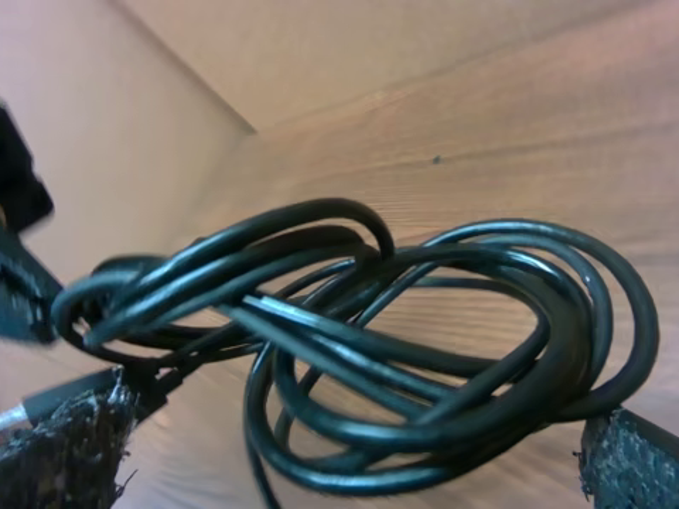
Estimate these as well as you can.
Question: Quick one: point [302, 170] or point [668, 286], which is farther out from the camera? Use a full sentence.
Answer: Looking at point [668, 286] and point [302, 170], the one further back is point [302, 170].

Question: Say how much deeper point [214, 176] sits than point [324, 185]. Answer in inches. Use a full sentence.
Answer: The front-to-back separation from point [324, 185] back to point [214, 176] is 16.2 inches.

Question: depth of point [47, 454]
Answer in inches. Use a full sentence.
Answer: From the lens, point [47, 454] is about 2.8 inches away.

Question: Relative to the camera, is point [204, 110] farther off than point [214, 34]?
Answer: yes

